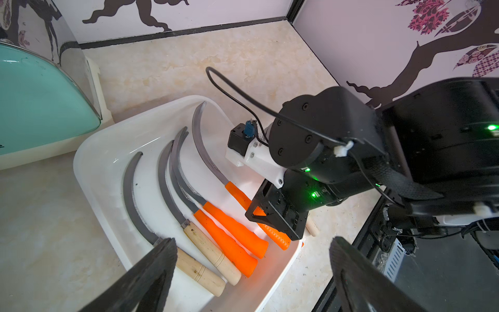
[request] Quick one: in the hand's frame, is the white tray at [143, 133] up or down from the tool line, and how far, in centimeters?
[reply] down by 4.0 centimetres
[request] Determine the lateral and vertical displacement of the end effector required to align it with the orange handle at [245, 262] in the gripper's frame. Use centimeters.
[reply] left by 1.1 centimetres / down by 22.0 centimetres
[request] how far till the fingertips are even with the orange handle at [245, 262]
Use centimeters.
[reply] 12.9 centimetres
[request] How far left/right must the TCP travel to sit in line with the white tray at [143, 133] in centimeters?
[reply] left by 20.9 centimetres
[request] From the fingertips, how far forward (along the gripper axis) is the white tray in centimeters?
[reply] 25.2 centimetres
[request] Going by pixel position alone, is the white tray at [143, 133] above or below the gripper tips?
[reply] above
